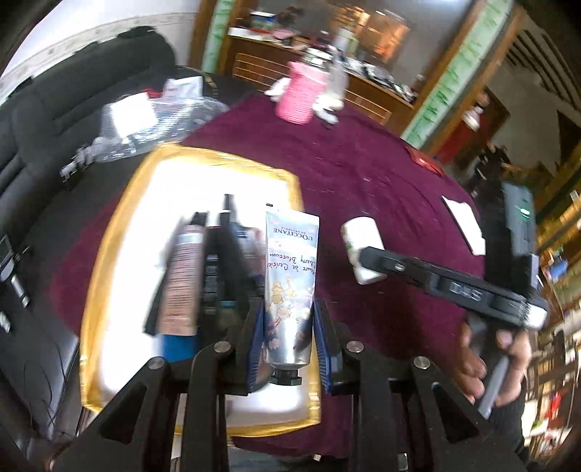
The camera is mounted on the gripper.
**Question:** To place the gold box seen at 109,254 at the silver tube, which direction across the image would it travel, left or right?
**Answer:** right

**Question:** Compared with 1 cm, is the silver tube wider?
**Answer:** Yes.

